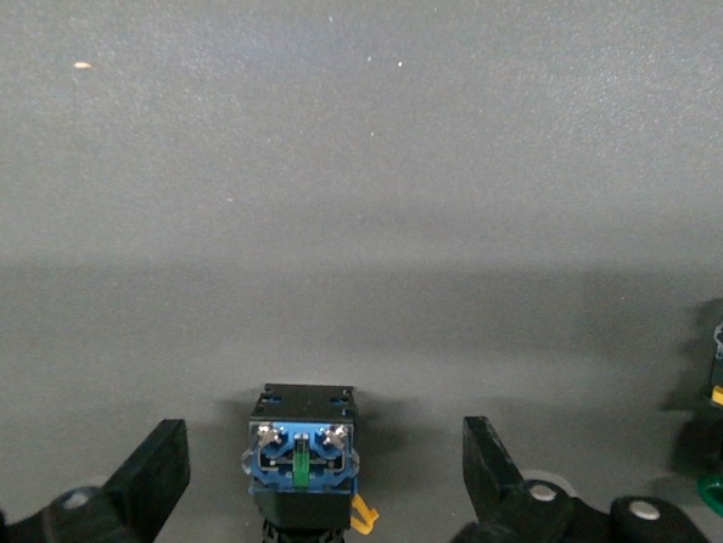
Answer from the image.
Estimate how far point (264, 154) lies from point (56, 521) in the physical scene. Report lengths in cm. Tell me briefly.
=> The Euclidean distance from point (56, 521) to point (264, 154) measures 11.6 centimetres.
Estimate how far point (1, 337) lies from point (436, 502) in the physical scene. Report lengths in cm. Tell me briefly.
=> The Euclidean distance from point (436, 502) to point (1, 337) measures 17.5 centimetres.
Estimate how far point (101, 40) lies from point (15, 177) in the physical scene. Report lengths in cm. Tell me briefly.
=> The Euclidean distance from point (15, 177) to point (101, 40) measures 5.6 centimetres.
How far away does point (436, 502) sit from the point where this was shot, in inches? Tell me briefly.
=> In this image, the depth of point (436, 502) is roughly 7.3 inches.
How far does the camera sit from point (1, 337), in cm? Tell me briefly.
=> The z-distance from the camera to point (1, 337) is 17.0 centimetres.
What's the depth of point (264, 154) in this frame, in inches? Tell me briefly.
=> From the lens, point (264, 154) is about 6.3 inches away.
